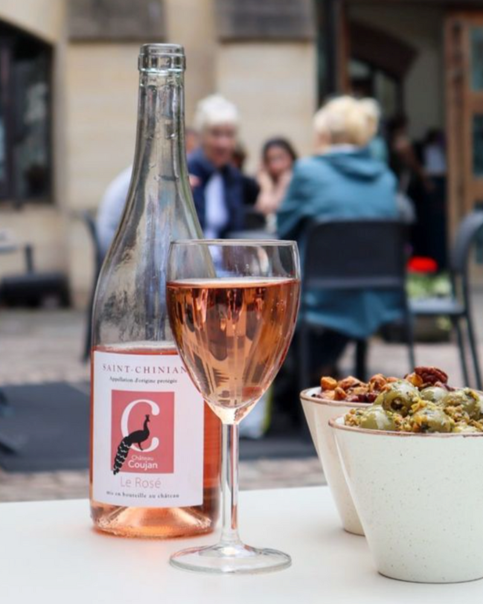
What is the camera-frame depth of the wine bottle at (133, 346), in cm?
122.6
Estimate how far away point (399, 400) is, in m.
1.116
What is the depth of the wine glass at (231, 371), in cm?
111.7
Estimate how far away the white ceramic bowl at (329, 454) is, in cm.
121.3
